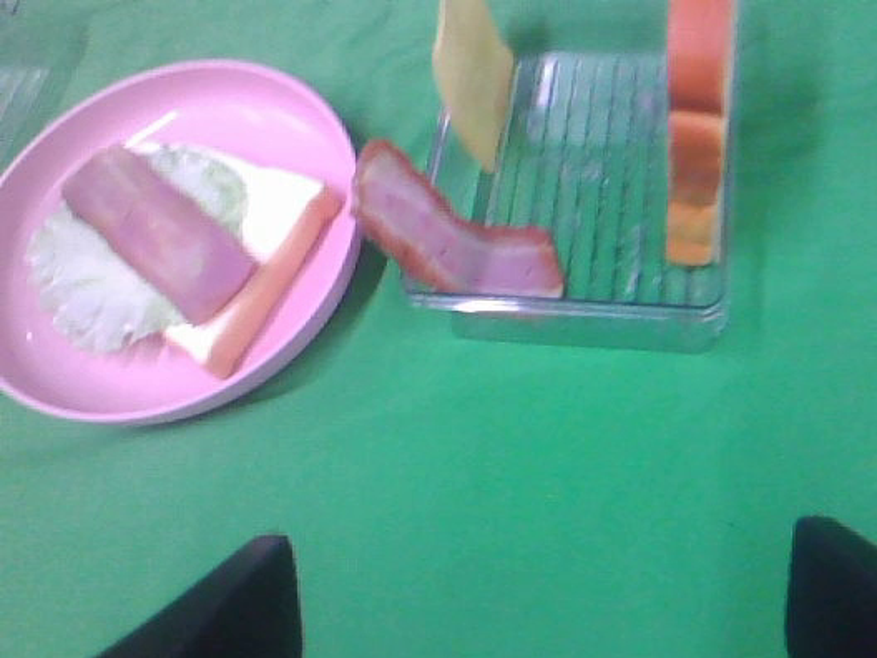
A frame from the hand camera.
Query: Using the camera on the wrist, should the hand be nudged up or down to point right at the plate at x=244, y=108?
Result: Up.
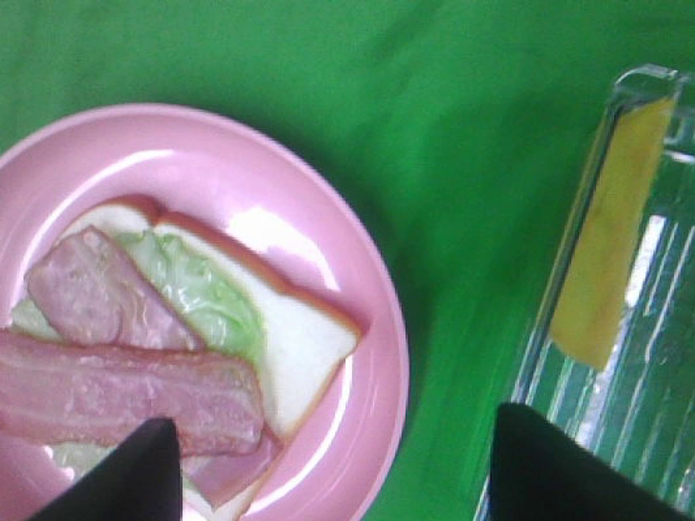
Query: Using the camera on the wrist, should the hand be nudged up or down to point right at the plate at x=201, y=163?
Result: Up.
